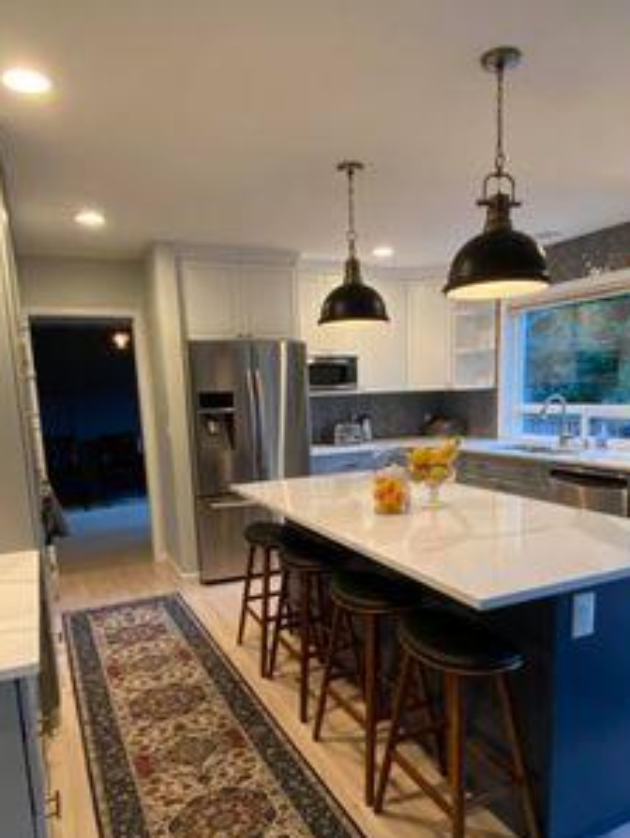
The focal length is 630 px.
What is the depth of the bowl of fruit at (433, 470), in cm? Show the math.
Opposite edges: (434, 439), (434, 503)
True span ≈ 28.2 cm
Span in pixels = 503 − 439 = 64 px
Depth = focal length × true span ÷ span in pixels = 630 × 28.2 ÷ 64 = 277.6 cm
